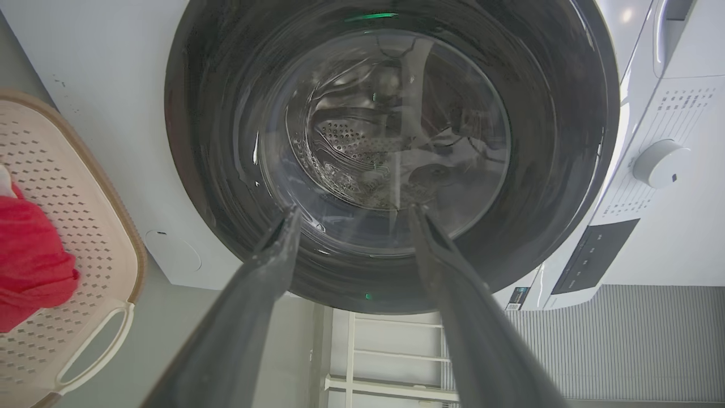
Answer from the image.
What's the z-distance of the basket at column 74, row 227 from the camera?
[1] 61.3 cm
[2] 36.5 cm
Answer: [2]
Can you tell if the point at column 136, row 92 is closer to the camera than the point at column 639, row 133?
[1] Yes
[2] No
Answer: [2]
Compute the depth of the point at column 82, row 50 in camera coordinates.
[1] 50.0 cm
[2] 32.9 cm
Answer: [2]
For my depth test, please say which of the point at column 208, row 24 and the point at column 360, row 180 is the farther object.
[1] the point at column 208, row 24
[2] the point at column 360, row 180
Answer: [2]
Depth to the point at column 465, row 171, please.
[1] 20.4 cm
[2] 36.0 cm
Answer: [2]
